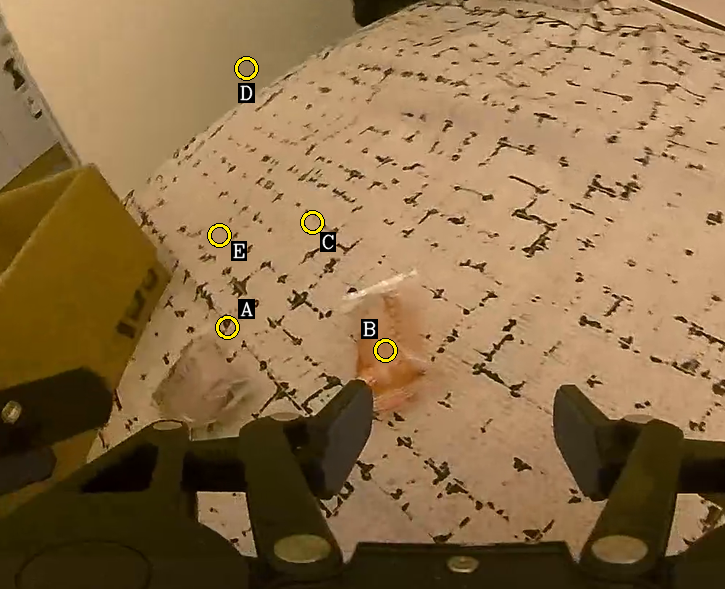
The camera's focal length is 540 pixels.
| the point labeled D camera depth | 135.1 centimeters |
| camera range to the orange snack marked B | 20.4 centimeters |
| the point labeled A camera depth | 28.5 centimeters |
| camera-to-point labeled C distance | 31.4 centimeters |
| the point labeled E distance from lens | 34.9 centimeters |
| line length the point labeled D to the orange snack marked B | 134.6 centimeters |
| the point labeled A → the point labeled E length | 8.8 centimeters |
